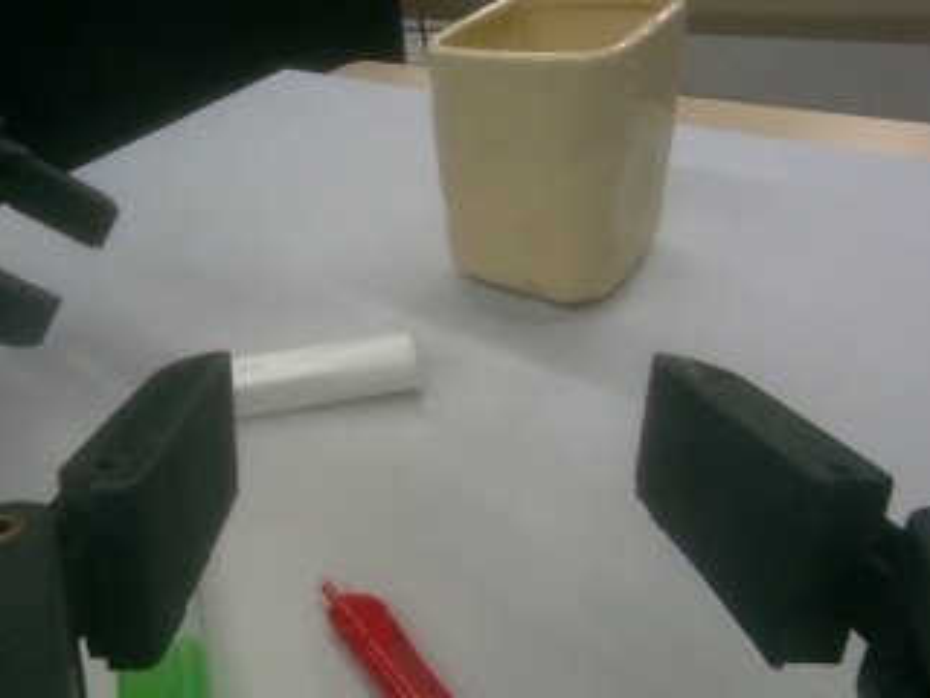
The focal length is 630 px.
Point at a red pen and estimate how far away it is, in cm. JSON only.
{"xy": [361, 618], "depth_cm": 18.4}
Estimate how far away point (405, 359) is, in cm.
25.0
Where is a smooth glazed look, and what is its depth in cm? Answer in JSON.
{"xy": [553, 71], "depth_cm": 21.6}
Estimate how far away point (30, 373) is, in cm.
31.6
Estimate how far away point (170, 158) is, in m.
0.502
